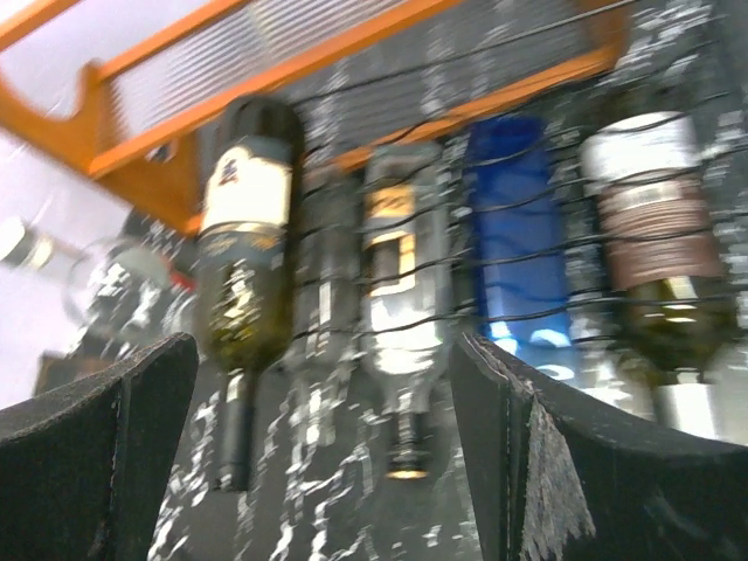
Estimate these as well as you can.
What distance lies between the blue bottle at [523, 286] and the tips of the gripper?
25.2 cm
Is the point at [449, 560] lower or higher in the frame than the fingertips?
Lower
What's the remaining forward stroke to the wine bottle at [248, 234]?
17.0 cm
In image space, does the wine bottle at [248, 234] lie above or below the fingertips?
Above
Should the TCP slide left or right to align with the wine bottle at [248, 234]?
Left
